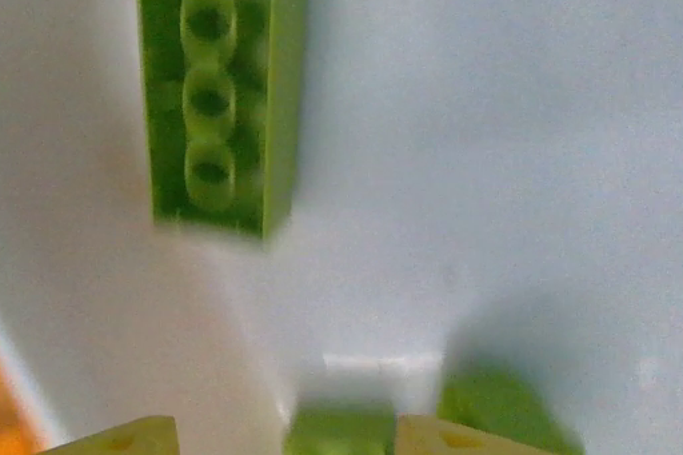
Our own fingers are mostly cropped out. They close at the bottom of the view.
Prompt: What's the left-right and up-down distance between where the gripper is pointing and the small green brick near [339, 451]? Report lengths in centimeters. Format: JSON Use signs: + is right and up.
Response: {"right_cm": 1.6, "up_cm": -4.7}

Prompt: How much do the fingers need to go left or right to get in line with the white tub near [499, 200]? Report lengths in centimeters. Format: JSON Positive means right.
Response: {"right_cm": 5.2}

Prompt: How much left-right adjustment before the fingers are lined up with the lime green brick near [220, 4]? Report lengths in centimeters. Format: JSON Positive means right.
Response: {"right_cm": -1.4}

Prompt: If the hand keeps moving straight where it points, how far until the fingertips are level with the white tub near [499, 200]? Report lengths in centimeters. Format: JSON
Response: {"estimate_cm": 4.9}

